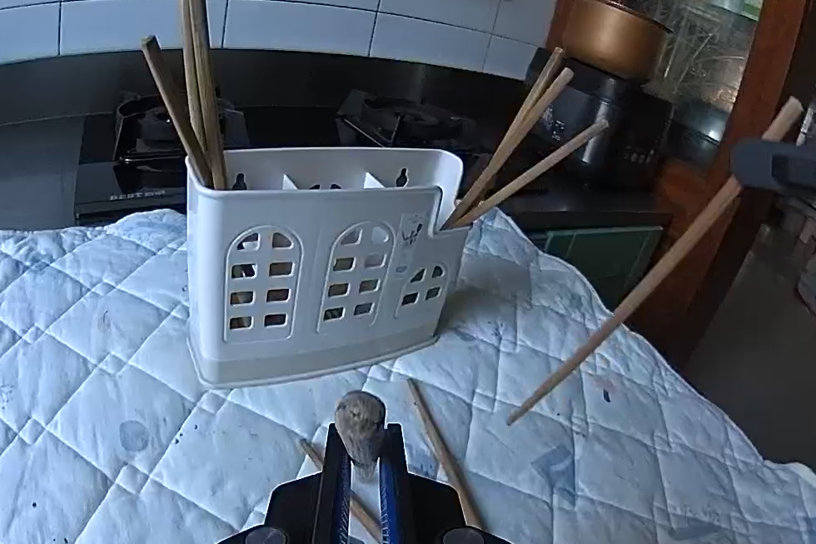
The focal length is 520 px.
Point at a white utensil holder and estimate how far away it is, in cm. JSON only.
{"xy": [325, 263], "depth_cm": 30.6}
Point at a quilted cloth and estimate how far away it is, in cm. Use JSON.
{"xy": [29, 405], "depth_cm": 28.1}
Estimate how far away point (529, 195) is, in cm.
82.1
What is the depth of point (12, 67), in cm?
69.5
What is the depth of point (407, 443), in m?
0.325
